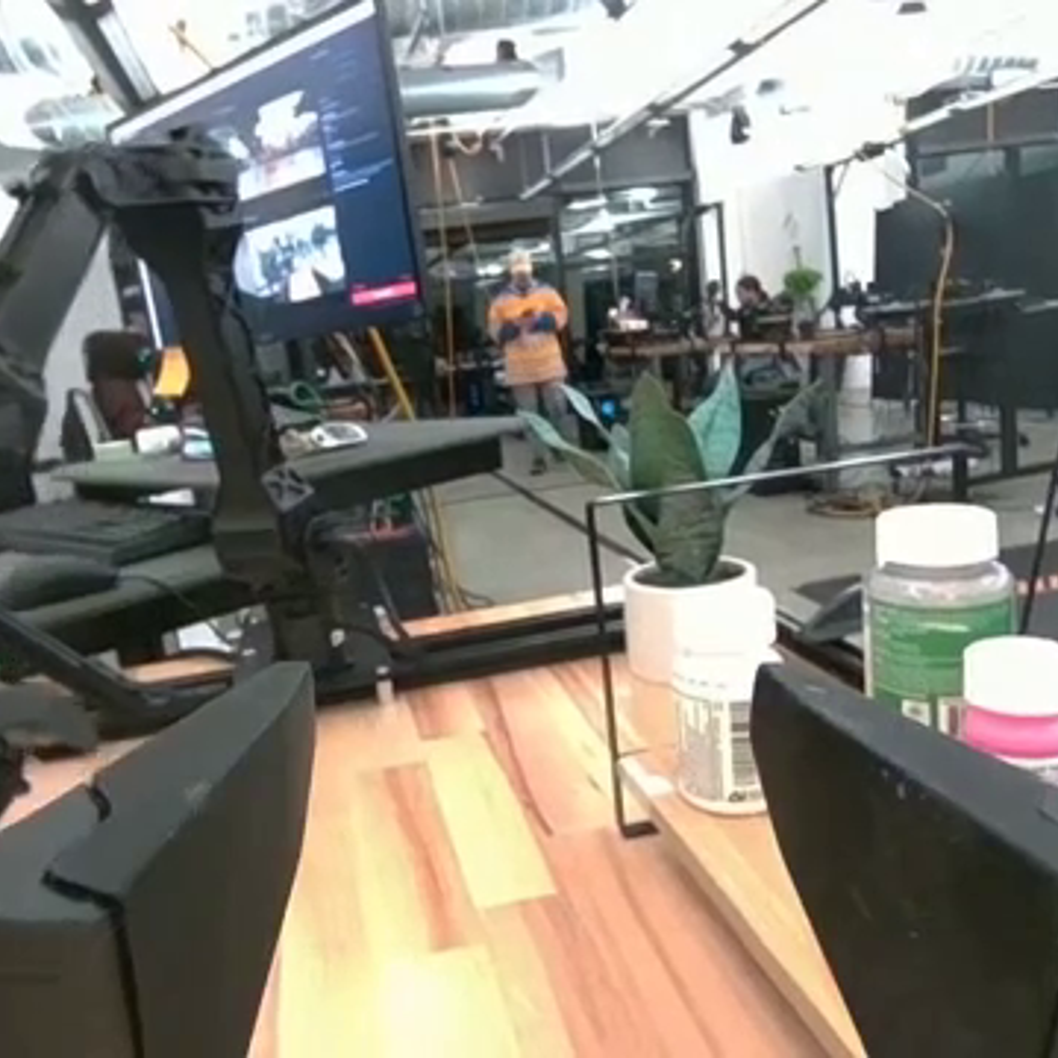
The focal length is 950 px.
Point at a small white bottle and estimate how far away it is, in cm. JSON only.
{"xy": [727, 650], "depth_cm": 40.5}
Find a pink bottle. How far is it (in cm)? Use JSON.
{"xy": [1021, 665], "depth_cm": 35.0}
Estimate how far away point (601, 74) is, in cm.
468.6
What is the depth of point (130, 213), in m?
0.629
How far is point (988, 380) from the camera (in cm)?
364.8
